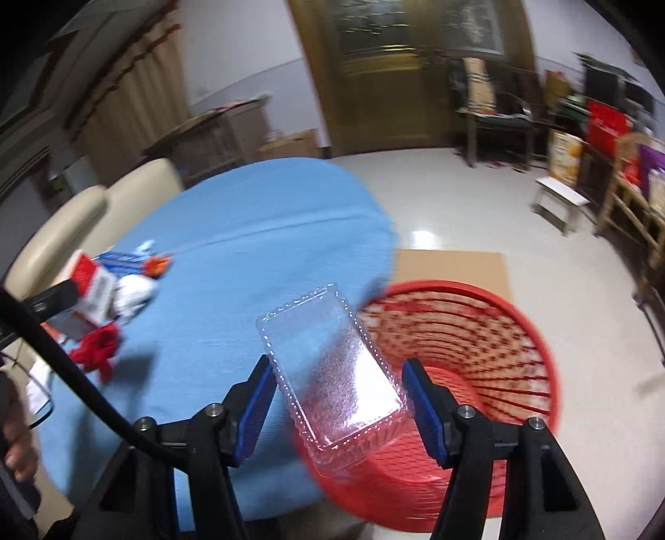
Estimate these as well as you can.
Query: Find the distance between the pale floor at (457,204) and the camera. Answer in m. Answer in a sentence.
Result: The pale floor at (457,204) is at a depth of 1.36 m.
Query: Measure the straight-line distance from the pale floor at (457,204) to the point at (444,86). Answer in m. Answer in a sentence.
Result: The Euclidean distance from the pale floor at (457,204) to the point at (444,86) measures 1.43 m.
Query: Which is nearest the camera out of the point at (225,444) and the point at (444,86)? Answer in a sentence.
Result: Of the two, the point at (225,444) and the point at (444,86), the one nearest the camera is the point at (225,444).
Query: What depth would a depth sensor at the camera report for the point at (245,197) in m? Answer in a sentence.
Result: The camera sees the point at (245,197) at a depth of 0.44 m.
